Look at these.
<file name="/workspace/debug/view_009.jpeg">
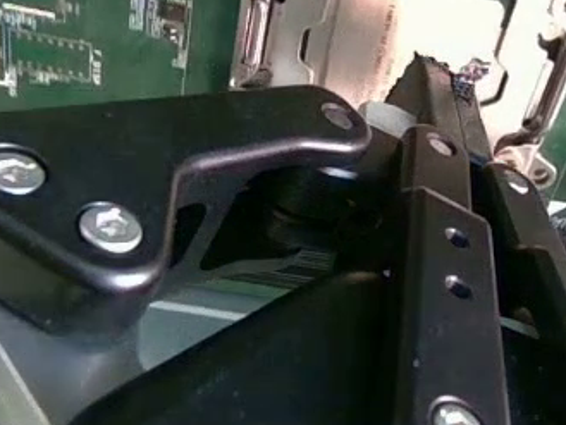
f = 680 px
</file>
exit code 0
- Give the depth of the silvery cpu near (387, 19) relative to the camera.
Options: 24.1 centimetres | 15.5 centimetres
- 15.5 centimetres
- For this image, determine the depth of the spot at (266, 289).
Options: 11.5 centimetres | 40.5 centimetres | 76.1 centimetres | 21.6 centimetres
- 21.6 centimetres
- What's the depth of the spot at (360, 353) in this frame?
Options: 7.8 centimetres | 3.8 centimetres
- 7.8 centimetres
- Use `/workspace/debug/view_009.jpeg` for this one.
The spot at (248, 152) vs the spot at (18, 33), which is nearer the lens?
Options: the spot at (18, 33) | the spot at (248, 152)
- the spot at (248, 152)
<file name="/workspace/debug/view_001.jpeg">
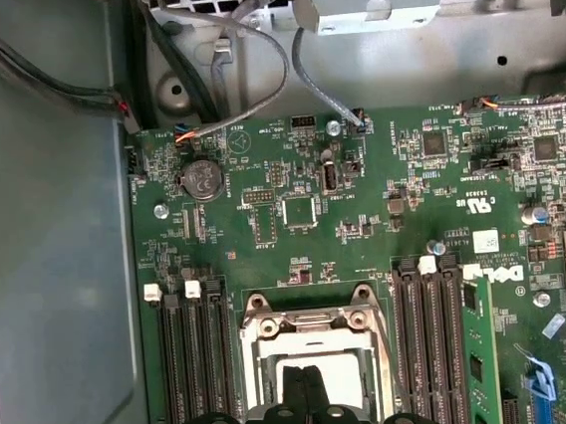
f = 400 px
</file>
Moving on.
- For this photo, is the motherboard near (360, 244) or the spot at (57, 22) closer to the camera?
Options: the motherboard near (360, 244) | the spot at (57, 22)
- the spot at (57, 22)
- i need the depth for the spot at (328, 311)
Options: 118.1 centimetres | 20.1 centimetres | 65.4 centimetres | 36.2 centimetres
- 20.1 centimetres
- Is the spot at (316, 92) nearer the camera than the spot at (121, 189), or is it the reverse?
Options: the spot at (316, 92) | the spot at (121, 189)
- the spot at (316, 92)
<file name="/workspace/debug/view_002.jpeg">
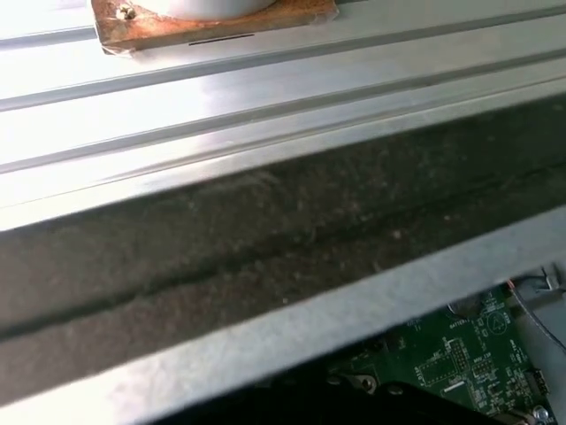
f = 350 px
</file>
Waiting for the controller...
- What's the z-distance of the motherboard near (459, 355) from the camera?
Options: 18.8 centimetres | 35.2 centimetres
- 18.8 centimetres
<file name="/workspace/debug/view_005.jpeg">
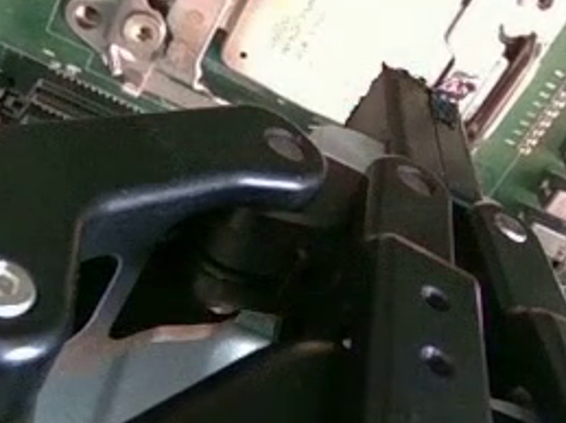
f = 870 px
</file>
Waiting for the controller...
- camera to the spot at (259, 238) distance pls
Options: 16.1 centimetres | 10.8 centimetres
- 10.8 centimetres
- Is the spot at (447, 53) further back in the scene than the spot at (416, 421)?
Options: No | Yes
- Yes
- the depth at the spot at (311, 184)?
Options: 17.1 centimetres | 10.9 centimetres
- 10.9 centimetres
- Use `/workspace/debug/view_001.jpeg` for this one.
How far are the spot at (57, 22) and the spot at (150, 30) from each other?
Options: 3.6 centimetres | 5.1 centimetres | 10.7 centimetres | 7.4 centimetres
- 7.4 centimetres
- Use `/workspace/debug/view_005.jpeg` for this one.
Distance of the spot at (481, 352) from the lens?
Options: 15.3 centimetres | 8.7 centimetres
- 8.7 centimetres
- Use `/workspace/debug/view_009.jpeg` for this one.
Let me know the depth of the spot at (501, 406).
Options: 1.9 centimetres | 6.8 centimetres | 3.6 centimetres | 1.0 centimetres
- 6.8 centimetres
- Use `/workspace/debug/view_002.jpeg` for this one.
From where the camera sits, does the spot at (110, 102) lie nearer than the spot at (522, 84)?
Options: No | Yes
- Yes
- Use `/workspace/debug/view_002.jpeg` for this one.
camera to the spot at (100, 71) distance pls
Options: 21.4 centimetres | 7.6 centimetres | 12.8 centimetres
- 21.4 centimetres
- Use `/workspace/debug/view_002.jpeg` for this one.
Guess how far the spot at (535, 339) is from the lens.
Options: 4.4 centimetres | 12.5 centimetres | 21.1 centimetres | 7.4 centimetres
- 21.1 centimetres
